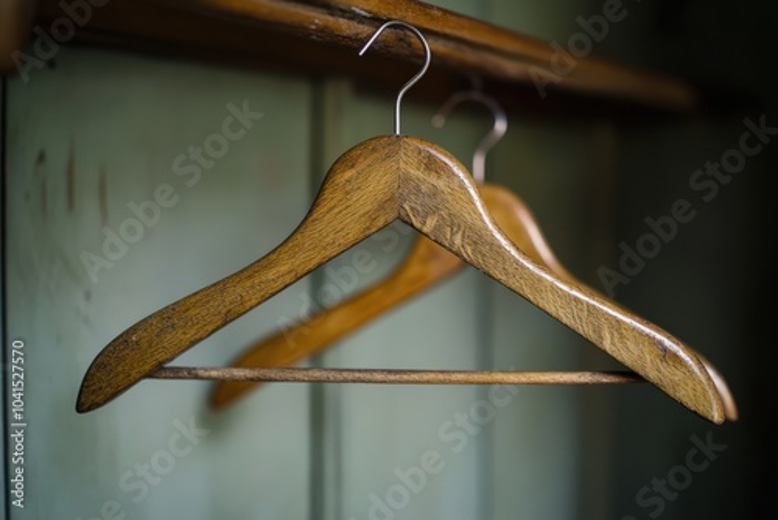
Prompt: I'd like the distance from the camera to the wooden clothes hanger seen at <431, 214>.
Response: 0.729 metres.

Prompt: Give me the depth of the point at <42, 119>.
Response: 0.963 metres.

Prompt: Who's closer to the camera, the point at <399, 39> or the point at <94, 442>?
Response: The point at <399, 39>.

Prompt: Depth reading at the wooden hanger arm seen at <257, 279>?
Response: 0.722 metres.

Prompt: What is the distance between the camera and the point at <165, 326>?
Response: 0.725 metres.

